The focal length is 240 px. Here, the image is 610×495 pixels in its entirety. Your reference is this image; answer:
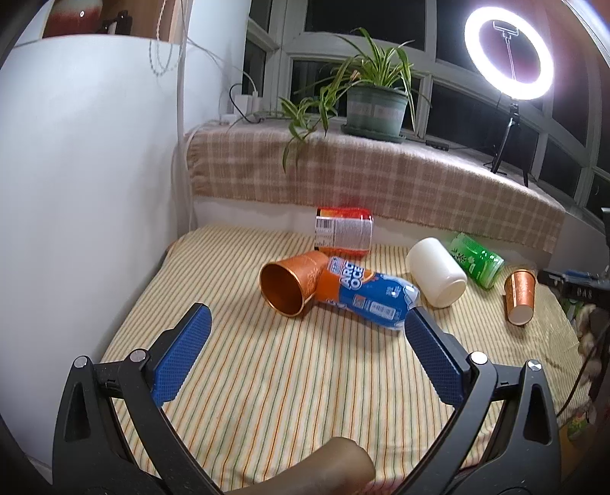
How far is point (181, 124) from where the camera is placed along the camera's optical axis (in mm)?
387

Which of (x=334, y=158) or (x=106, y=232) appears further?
(x=334, y=158)

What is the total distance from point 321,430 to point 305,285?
6.44 inches

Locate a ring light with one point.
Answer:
(509, 50)

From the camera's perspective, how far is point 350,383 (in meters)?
0.215

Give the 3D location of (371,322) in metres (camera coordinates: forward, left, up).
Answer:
(0.290, -0.088, -0.109)

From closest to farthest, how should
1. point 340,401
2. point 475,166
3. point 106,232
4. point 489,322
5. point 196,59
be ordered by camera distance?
1. point 340,401
2. point 106,232
3. point 489,322
4. point 196,59
5. point 475,166

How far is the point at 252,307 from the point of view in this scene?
11.72 inches

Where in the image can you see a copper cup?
(292,284)

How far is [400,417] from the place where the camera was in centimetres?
17.5

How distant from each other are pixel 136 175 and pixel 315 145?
1.028 ft

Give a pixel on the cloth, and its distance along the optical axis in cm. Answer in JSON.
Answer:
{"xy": [305, 381], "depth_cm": 21.6}

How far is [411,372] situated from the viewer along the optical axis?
222mm

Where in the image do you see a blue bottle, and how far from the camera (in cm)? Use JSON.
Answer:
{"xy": [372, 297], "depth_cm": 26.2}

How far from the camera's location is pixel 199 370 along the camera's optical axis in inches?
8.24

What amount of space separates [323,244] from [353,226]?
59 millimetres

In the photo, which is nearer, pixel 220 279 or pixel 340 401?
pixel 340 401

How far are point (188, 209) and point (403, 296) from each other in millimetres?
449

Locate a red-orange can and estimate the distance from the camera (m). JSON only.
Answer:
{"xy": [343, 236], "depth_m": 0.378}

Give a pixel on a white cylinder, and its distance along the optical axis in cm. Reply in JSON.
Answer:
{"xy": [437, 272], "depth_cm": 29.8}

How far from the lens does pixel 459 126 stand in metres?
0.937

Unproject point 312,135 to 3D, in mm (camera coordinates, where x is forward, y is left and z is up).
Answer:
(379, -12, 182)

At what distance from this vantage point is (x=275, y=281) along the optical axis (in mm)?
315
